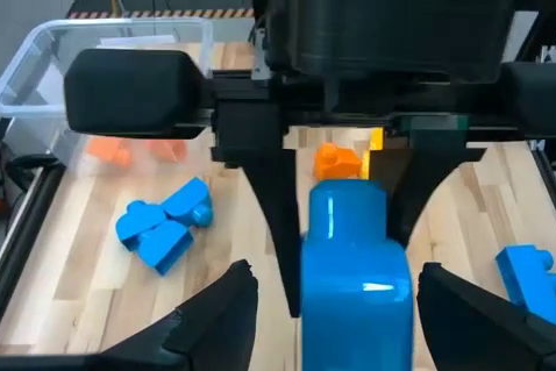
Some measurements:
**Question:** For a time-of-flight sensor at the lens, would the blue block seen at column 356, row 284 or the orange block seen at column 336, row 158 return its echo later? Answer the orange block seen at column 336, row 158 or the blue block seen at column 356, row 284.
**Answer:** the orange block

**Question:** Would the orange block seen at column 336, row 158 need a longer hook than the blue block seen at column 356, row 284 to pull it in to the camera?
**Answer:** yes

